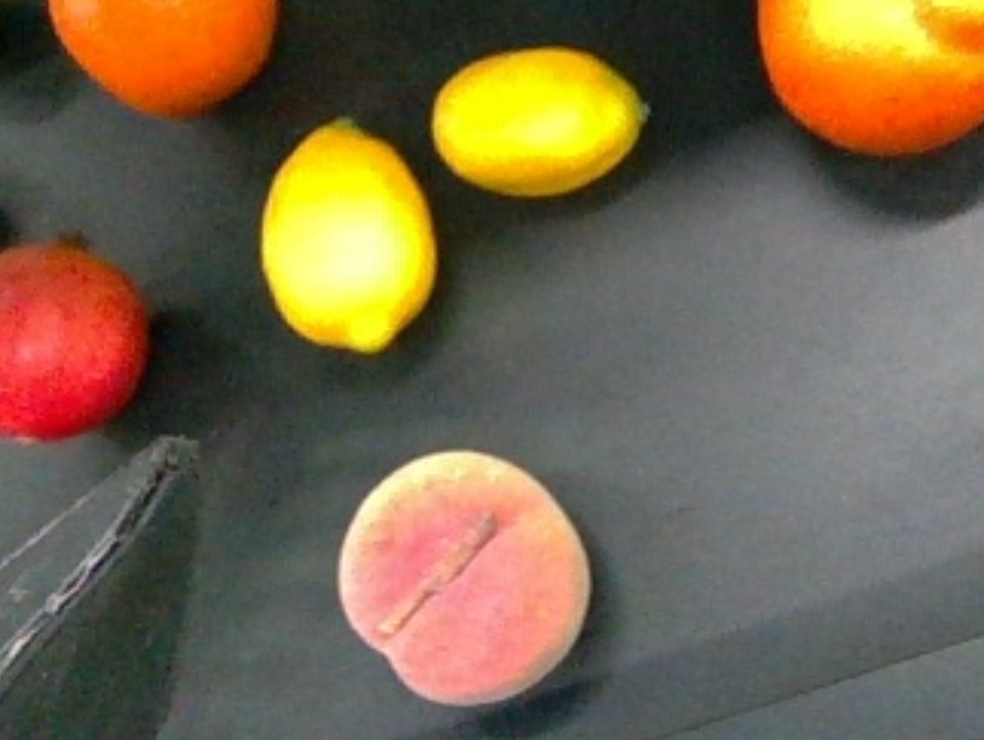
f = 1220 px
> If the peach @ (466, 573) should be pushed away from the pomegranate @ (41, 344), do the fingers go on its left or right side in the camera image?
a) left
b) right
a)
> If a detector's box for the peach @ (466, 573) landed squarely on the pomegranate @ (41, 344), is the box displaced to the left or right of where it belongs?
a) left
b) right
a)
